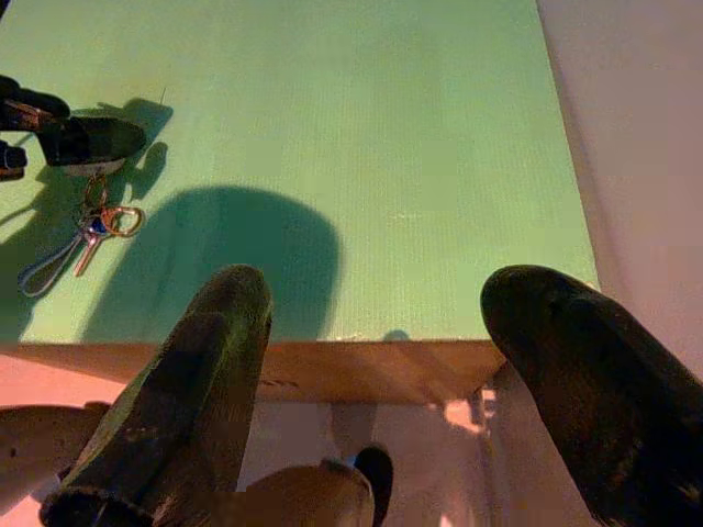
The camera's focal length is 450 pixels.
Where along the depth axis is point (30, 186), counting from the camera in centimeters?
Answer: 32.7 cm
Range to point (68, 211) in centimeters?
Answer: 30.8 cm
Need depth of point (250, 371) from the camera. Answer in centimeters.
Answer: 8.3 cm
